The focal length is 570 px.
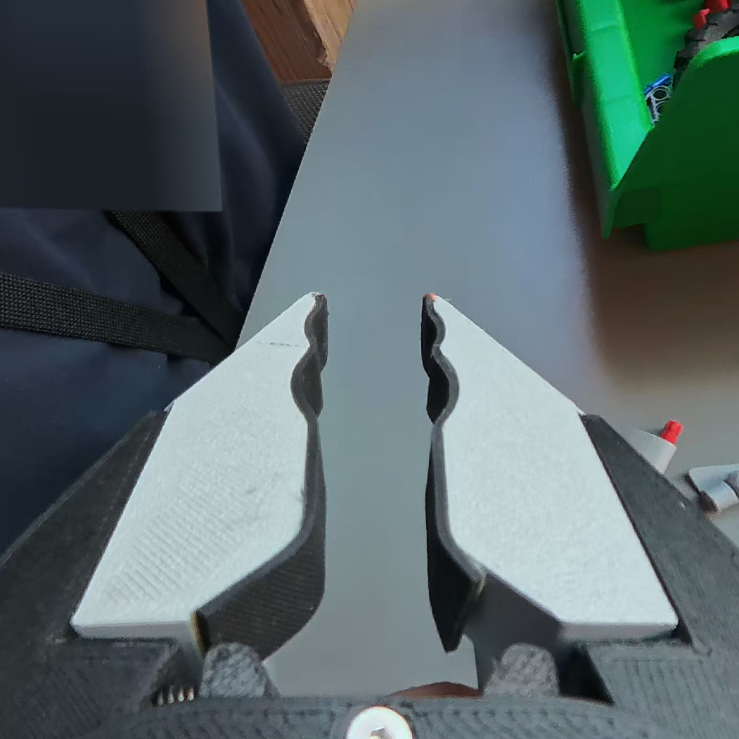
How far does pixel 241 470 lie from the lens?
3.31 inches

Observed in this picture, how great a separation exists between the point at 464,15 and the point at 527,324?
0.175m

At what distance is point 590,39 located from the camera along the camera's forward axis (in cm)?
19.0

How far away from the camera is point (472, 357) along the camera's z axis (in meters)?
0.109

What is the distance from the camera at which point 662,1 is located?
24.5 cm

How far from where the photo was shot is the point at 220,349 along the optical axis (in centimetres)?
27.3

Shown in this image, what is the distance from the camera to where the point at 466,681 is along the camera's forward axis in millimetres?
182

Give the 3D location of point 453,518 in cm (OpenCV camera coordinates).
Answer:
(1.1, 2.0, 7.7)

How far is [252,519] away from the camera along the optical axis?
7.6 cm

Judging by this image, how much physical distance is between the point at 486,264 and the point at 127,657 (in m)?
0.198

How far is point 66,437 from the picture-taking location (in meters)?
0.218

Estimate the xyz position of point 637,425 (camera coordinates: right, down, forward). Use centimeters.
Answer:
(9.1, 1.9, 19.2)
